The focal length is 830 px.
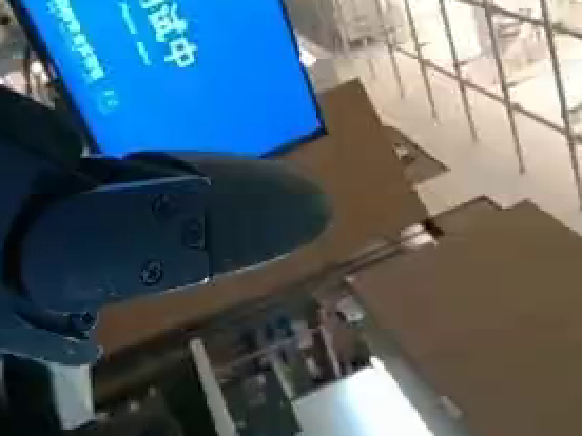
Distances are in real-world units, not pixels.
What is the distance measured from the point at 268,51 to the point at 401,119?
4.29 metres

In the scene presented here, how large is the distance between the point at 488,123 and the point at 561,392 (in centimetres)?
235.7

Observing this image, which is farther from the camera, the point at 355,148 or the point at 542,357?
the point at 355,148

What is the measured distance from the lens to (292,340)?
3.67 m

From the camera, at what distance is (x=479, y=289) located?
127.51 inches

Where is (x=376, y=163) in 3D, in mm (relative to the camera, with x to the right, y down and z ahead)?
(423, -280, 4181)

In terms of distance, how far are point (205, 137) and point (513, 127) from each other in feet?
11.15

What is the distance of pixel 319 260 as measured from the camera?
3849 millimetres

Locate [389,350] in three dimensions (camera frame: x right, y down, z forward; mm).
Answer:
(359, 486, 3177)

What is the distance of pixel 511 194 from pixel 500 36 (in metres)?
0.82

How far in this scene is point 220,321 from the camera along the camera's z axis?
3707 millimetres

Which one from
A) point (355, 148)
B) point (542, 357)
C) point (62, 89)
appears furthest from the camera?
point (355, 148)

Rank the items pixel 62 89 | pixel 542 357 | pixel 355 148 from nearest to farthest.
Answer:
pixel 62 89 → pixel 542 357 → pixel 355 148

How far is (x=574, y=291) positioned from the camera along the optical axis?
3.09m

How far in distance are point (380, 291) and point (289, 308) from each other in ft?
1.72

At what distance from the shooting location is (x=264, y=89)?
1.27m

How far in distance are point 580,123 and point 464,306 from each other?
133.2 cm

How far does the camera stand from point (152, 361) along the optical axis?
356.9cm

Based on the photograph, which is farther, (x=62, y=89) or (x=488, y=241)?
(x=488, y=241)

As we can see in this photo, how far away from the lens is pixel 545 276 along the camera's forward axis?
125.91 inches

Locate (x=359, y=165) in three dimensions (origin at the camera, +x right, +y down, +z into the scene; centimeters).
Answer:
(33.5, -26.7, 413.8)

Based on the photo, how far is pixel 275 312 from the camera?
373.1cm
